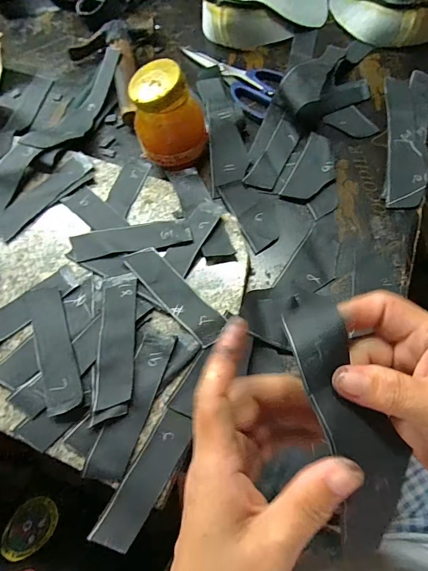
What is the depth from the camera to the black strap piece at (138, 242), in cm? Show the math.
Edge pixels: (71, 249), (190, 229)
Actual size across the view ≈ 11.7 cm
Size in pixels = √((190 − 71)² + (249 − 229)²) = 121 px
Focal length ≈ 360 px
Depth = focal length × actual size ÷ size in pixels = 360 × 11.7 ÷ 121 = 34.8 cm
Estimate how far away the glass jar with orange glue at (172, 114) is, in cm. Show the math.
Edge pixels: (148, 62), (184, 168)
Actual size across the view ≈ 11.7 cm
Size in pixels = √((184 − 148)² + (168 − 62)²) = 112 px
Depth = focal length × actual size ÷ size in pixels = 360 × 11.7 ÷ 112 = 37.6 cm
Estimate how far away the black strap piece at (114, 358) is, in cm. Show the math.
Edge pixels: (122, 275), (109, 419)
Actual size across the view ≈ 12.2 cm
Size in pixels = √((122 − 109)² + (419 − 275)²) = 145 px
Depth = focal length × actual size ÷ size in pixels = 360 × 12.2 ÷ 145 = 30.3 cm
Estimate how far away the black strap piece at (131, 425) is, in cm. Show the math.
Edge pixels: (161, 336), (98, 480)
Actual size across the view ≈ 12.6 cm
Size in pixels = √((161 − 98)² + (480 − 336)²) = 157 px
Depth = focal length × actual size ÷ size in pixels = 360 × 12.6 ÷ 157 = 28.9 cm
